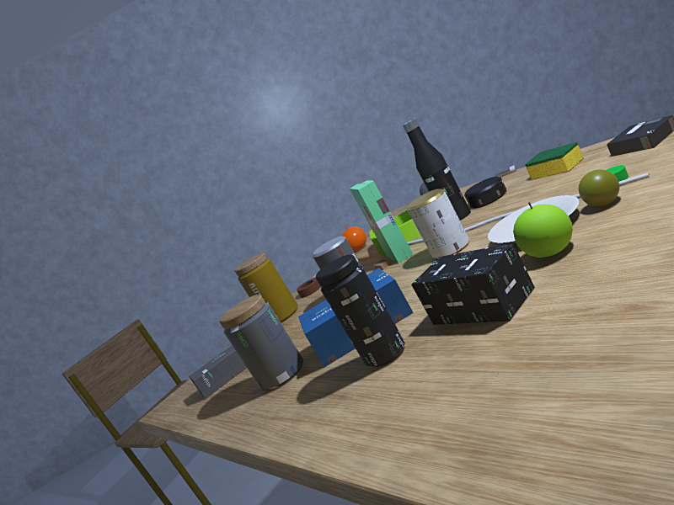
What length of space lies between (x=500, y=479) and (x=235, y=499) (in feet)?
7.05

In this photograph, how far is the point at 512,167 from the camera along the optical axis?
120.0 cm

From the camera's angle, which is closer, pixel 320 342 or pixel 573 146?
pixel 320 342

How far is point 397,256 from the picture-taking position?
3.378ft

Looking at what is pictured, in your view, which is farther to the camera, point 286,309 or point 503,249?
point 286,309

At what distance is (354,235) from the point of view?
1.28m

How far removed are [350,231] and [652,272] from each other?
0.80m

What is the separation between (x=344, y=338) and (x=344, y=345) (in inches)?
0.41

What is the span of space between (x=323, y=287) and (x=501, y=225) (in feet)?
1.23

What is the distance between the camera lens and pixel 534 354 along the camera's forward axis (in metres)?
0.52

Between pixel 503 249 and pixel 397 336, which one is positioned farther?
pixel 397 336

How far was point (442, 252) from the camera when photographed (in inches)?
35.88

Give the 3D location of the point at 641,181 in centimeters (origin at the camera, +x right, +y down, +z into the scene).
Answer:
(46.2, -10.8, 77.5)

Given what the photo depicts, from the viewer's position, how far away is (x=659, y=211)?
0.66 m

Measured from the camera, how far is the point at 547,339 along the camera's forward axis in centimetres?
53.6

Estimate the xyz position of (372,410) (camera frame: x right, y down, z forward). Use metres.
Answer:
(0.041, 0.182, 0.588)

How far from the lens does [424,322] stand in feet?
2.38
